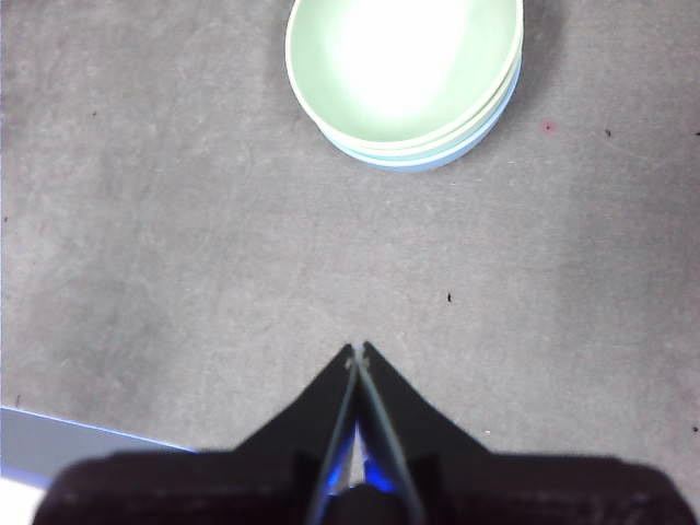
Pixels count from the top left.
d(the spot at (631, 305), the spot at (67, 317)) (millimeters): 414
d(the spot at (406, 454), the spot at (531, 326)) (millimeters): 256
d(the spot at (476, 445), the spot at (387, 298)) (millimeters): 258
